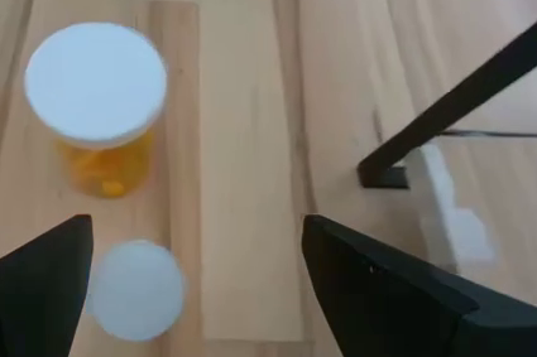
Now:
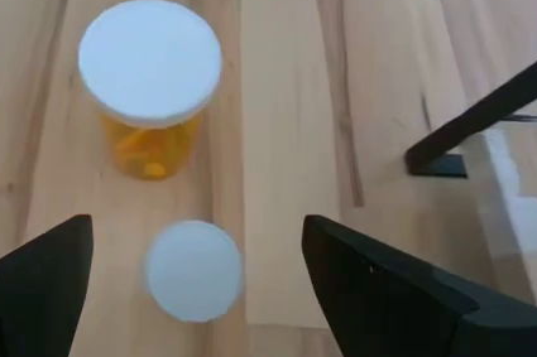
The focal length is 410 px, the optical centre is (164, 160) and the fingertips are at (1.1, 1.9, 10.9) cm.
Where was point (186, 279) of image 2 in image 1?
[130, 298]
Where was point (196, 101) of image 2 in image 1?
[142, 122]
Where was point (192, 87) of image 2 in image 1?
[138, 109]
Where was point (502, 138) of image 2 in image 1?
[438, 152]
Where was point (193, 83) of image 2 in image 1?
[139, 106]
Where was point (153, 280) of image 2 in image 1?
[97, 300]
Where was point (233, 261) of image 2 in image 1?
[176, 280]
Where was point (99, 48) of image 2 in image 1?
[45, 72]
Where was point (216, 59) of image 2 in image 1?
[161, 82]
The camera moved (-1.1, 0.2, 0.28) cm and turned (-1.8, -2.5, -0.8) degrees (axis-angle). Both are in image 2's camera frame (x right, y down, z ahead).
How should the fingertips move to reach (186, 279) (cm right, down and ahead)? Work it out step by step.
Same point in image 1: (130, 298)
Lens distortion: small
With the camera's turn undone = (130, 298) rotated by (1.8, 2.5, 0.8) degrees = (146, 283)
Parallax in x = 146 - 186 = -40 px
Pixels from centre = 146 - 164 = -18 px
Depth = (focal length * move right - pixels from centre * move ahead) / parallax = (410 * (-1.1) - (-18) * 0.28) / (-40) = (-451 - (-5.04)) / (-40) = -445.96 / (-40) = 11.1 cm
Right of the camera = (x - centre x) * depth / focal length = (186 - 164) * 11.1 / 410 = 0.6 cm
Down from the camera = (y - centre y) * depth / focal length = (279 - 160) * 11.1 / 410 = 3.2 cm
From the fingertips = (right, down, depth) - fingertips = (0.6, 3.2, 11.1) - (1.1, 1.9, 10.9) = (-0.5, 1.3, 0.2) cm
Between the fingers? maybe
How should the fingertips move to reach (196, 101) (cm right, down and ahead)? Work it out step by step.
Same point in image 1: (142, 122)
Lens distortion: small
With the camera's turn undone = (142, 122) rotated by (1.8, 2.5, 0.8) degrees = (160, 109)
Parallax in x = 160 - 196 = -36 px
Pixels from centre = 160 - 164 = -4 px
Depth = (focal length * move right - pixels from centre * move ahead) / parallax = (410 * (-1.1) - (-4) * 0.28) / (-36) = (-451 - (-1.12)) / (-36) = -449.88 / (-36) = 12.5 cm
Right of the camera = (x - centre x) * depth / focal length = (196 - 164) * 12.5 / 410 = 1.0 cm
Down from the camera = (y - centre y) * depth / focal length = (101 - 160) * 12.5 / 410 = -1.8 cm
From the fingertips = (right, down, depth) - fingertips = (1.0, -1.8, 12.5) - (1.1, 1.9, 10.9) = (-0.1, -3.7, 1.6) cm
Between the fingers? no
